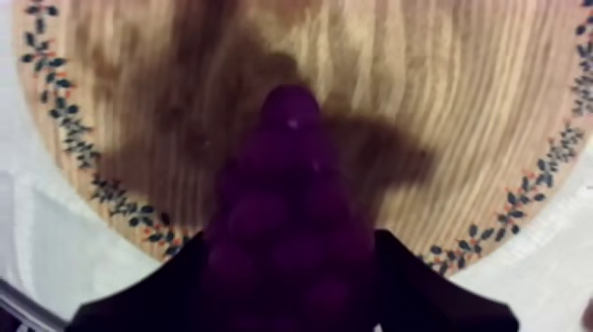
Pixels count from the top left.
When the spot at [528, 290] and the spot at [156, 99] are compared by camera distance, the farther is the spot at [528, 290].
When the spot at [116, 116] and the spot at [414, 211] are compared by camera distance, the farther is the spot at [414, 211].
When the spot at [116, 243] and the spot at [523, 43] are compared by camera distance, the farther is the spot at [116, 243].
The z-distance from the camera to the round wooden board at pixel [440, 106] is 0.142 meters.
From the viewpoint of this photo, the spot at [29, 183] is 0.160 meters away.
